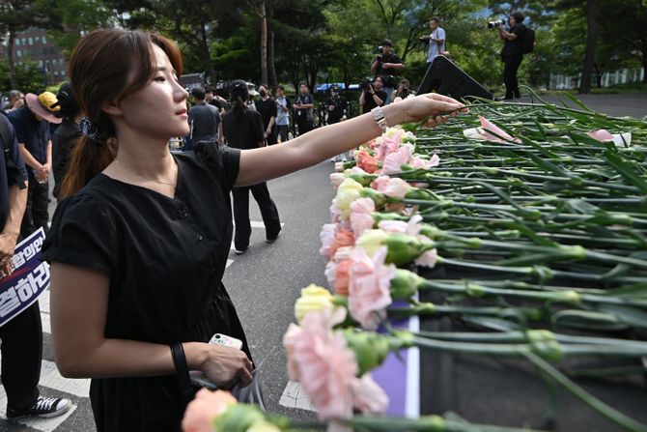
Prompt: At what distance from the camera does the black shoe at x=42, y=408 appear, in m?
Response: 2.58 metres

Prompt: At what distance from the camera does point x=128, y=187 appear, in m?
Response: 1.56 metres

Prompt: At what distance from the camera does point x=182, y=357 appear, in m?
Response: 1.54 metres

Prompt: At what distance from the camera does point x=379, y=278 appear, in m?
Response: 0.93 metres

Prompt: At what distance from the camera does point x=197, y=219 appear, in m?
Response: 1.64 metres

